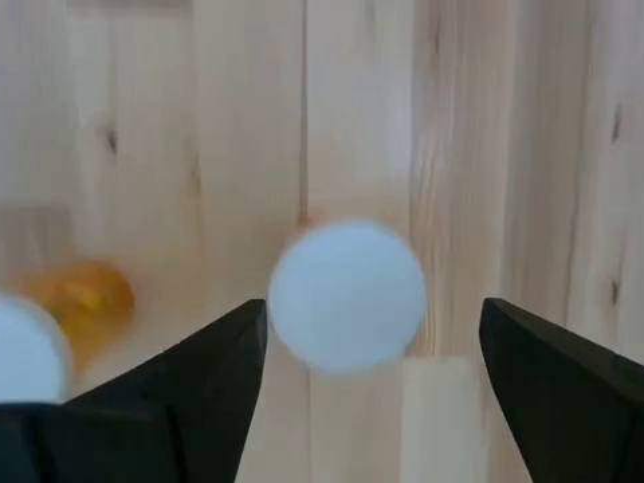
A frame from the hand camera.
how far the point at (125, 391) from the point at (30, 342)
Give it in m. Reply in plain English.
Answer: A straight line from the point at (125, 391) to the point at (30, 342) would be 0.075 metres long.
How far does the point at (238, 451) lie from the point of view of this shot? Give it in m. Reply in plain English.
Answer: From the lens, the point at (238, 451) is about 0.085 metres away.
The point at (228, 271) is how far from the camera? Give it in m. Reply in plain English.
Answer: Judging by eye, the point at (228, 271) is 0.186 metres from the camera.
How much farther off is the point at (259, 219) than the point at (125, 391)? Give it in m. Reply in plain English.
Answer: Along the optical axis, the point at (259, 219) is offset behind the point at (125, 391) by 0.121 metres.
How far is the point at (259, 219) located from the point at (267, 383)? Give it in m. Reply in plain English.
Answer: A string stretched from the point at (259, 219) to the point at (267, 383) would measure 0.074 metres.
